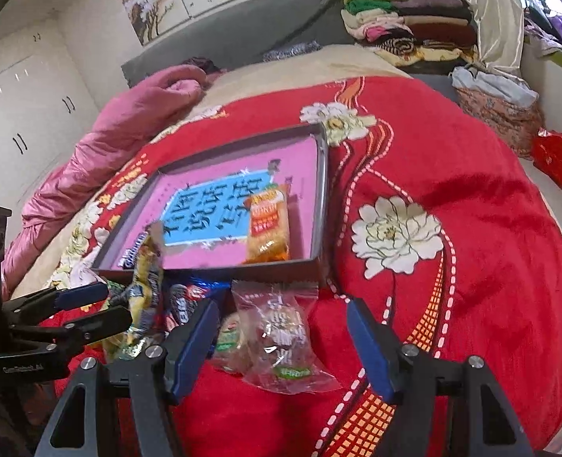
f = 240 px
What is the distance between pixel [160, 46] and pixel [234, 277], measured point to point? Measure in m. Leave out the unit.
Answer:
2.490
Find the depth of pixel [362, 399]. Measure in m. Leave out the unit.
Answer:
0.114
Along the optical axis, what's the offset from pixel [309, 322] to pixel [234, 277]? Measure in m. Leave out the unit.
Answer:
0.024
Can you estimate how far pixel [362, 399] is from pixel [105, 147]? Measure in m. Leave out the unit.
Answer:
0.938
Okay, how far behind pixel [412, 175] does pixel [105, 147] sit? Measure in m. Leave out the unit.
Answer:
0.433
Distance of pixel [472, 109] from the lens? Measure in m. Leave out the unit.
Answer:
0.882
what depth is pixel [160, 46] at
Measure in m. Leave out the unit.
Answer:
1.583
